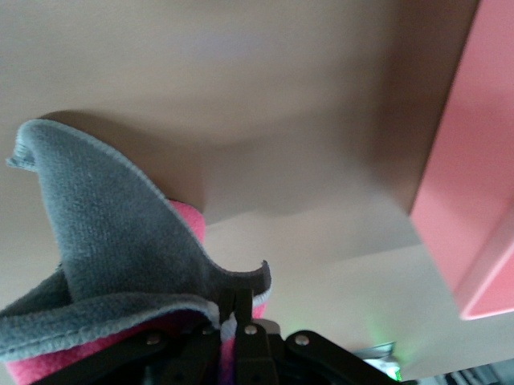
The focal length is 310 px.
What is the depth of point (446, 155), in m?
0.23
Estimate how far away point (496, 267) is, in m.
0.20
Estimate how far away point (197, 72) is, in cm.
18.7
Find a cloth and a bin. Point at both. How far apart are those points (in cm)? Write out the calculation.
Cloth: pixel (105, 233), depth ≈ 15.5 cm
Bin: pixel (473, 153), depth ≈ 20.4 cm
Offset across the image ≈ 22.4 cm
Depth offset = 20.4 - 15.5 = 4.9 cm
Total distance = √(offset across the image² + depth offset²) = √(22.4² + 4.9²) = 22.9 cm
